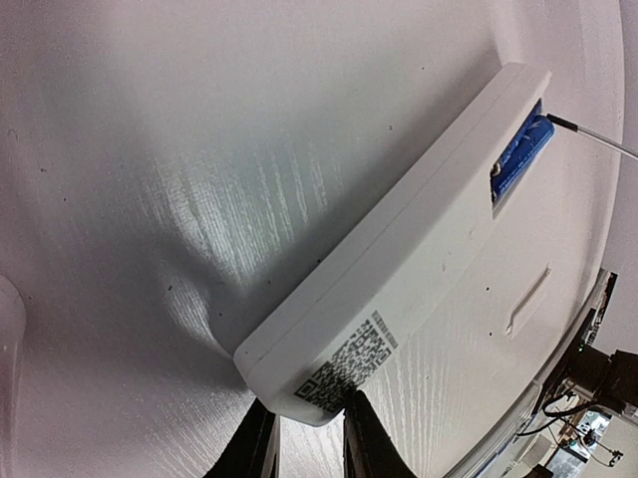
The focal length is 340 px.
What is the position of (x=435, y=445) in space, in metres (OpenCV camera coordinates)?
(0.094, 0.159, 0.209)

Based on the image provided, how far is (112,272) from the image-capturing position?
6.5cm

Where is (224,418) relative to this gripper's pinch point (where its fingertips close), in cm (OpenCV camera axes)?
(-2.6, 0.5, 0.0)

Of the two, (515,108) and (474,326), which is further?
(474,326)

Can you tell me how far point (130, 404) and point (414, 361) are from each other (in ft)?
0.382

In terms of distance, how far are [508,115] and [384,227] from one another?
62 millimetres

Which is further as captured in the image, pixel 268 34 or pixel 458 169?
pixel 458 169

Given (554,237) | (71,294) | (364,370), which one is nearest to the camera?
(71,294)

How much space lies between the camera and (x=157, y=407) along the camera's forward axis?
80 millimetres

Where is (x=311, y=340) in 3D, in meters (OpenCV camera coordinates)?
(0.001, 0.025, 0.078)

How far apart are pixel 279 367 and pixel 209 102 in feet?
0.203

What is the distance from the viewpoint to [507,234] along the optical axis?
0.156 metres

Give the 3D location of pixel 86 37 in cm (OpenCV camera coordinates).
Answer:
(-4.3, -3.8, 4.8)

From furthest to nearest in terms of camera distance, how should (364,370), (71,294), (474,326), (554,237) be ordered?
(554,237), (474,326), (364,370), (71,294)

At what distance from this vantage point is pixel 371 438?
0.067m

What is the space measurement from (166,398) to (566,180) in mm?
267

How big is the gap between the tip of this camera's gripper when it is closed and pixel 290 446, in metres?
0.038

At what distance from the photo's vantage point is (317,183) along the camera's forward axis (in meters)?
0.086

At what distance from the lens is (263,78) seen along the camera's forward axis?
70 mm

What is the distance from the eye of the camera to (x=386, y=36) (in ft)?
0.274

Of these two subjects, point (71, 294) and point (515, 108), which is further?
point (515, 108)

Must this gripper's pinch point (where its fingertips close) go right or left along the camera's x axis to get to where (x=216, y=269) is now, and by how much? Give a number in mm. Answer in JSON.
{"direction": "left", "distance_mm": 22}

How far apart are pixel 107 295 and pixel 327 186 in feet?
0.198

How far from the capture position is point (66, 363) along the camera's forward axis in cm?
6.3

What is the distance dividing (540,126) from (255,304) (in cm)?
11.9

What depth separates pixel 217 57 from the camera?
64 mm

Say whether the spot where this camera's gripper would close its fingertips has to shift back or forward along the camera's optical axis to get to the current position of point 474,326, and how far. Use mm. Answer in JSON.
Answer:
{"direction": "forward", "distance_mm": 72}
